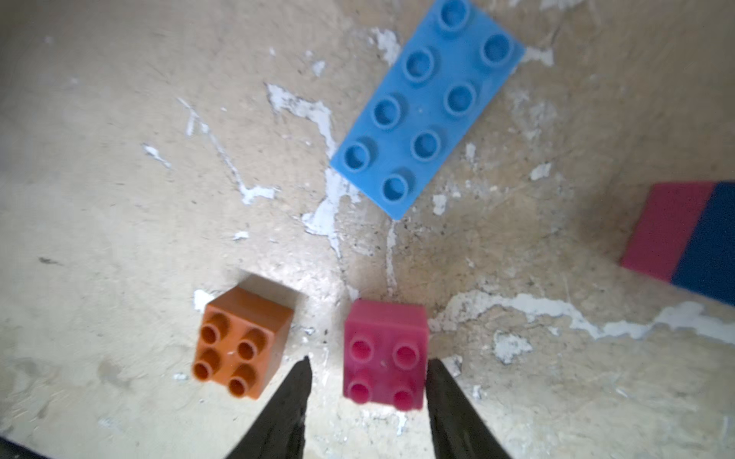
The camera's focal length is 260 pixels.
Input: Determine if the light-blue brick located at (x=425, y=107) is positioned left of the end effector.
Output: No
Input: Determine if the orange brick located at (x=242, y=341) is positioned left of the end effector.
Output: Yes
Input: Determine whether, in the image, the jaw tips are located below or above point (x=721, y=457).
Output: Above
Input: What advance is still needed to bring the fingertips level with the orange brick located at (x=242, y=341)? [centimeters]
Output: About 1.0 centimeters
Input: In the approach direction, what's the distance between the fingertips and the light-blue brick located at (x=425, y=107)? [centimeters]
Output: About 3.1 centimeters
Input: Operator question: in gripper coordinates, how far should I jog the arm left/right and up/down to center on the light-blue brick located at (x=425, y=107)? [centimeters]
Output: Right 1.9 centimeters, up 8.3 centimeters
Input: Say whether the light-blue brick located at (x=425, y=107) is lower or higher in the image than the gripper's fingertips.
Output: Higher
